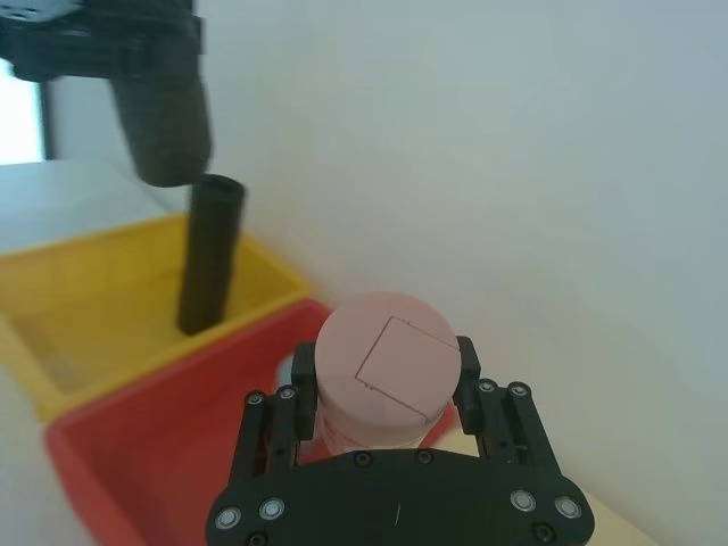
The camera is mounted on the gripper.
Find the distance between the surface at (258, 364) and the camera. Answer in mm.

408

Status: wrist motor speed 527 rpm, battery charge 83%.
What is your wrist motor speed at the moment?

527 rpm

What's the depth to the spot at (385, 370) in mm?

152

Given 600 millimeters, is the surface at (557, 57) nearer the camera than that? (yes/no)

yes

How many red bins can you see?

One red bin

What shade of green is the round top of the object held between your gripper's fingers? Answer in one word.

Pink

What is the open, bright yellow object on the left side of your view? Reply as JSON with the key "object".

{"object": "bin"}

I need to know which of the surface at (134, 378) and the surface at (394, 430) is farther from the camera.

surface at (134, 378)

